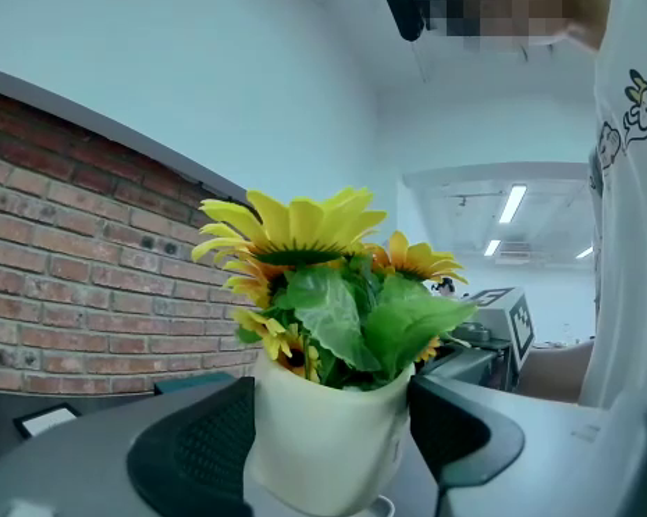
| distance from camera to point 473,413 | 55mm. |
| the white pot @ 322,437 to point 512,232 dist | 5319mm. |
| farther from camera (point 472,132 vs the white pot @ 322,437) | Point 472,132. |
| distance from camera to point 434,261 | 113mm. |
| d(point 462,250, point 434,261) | 6001mm. |
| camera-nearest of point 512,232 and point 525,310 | Point 525,310. |
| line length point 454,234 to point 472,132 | 3475mm. |
